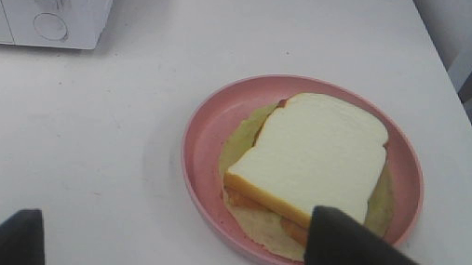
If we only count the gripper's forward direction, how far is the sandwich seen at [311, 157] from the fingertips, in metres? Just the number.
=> 0.246
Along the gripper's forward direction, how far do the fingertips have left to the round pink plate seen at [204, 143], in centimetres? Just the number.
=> 30.6
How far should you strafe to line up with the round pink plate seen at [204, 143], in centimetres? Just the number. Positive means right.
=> 3.4
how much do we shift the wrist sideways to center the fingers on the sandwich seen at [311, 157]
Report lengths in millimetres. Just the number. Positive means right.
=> 117
